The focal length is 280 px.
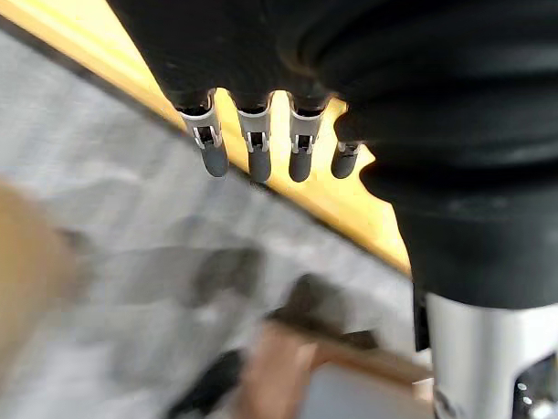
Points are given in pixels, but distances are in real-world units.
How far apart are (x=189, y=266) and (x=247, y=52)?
20.61 inches

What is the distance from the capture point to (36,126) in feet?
1.50

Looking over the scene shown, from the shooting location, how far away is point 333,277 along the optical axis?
69.9 centimetres

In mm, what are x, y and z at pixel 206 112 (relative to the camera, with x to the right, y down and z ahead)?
(-33, -44, 130)

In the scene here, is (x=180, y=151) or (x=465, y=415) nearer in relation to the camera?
(x=465, y=415)

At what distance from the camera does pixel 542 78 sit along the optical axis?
42 millimetres

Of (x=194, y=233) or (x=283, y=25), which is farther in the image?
(x=194, y=233)

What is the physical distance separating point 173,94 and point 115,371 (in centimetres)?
56.7

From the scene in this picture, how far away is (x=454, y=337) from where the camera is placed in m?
0.06

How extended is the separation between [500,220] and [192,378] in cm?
62.7

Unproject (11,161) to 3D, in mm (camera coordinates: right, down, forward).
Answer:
(-413, -74, 441)

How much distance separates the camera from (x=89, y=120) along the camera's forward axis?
49.1 cm

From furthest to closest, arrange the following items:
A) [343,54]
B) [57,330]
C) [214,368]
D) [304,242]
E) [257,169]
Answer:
[304,242] > [214,368] > [57,330] > [257,169] > [343,54]

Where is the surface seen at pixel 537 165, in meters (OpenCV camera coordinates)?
(0.045, -0.008, 0.047)

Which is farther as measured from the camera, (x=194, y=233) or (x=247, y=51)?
(x=194, y=233)

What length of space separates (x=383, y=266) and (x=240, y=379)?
0.47 m

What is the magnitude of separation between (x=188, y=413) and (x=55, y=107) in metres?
0.60

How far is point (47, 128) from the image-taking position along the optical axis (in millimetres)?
465

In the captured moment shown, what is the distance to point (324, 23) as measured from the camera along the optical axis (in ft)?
0.18

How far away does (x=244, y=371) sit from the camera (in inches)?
22.93

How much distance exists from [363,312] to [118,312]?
0.58 meters

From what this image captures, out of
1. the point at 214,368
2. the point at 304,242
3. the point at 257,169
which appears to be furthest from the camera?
the point at 304,242

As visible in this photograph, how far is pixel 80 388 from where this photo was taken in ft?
1.54
